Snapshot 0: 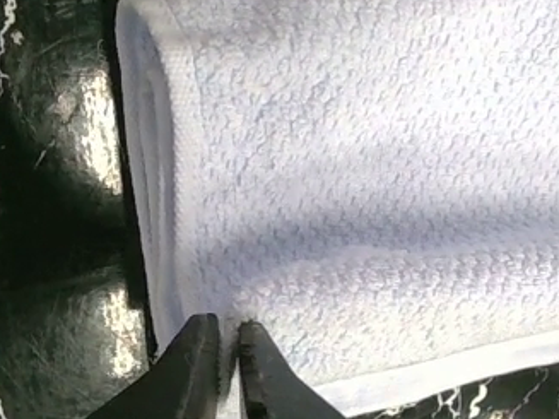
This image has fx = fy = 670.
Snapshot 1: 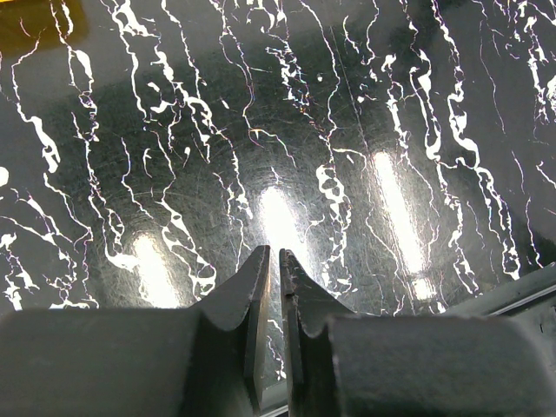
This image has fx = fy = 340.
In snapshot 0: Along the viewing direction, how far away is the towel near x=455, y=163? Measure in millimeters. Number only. 180
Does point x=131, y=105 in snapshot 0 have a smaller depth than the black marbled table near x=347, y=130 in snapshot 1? Yes
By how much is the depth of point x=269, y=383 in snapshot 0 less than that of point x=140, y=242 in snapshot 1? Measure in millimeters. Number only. 222
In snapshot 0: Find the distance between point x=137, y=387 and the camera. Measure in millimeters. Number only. 97
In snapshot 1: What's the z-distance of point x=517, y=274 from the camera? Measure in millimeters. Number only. 403
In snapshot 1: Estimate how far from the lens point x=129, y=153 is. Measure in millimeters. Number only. 320
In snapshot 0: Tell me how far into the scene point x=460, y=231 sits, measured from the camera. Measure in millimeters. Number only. 179
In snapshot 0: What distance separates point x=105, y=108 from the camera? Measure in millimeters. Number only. 163
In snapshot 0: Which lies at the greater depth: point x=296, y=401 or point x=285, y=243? point x=285, y=243
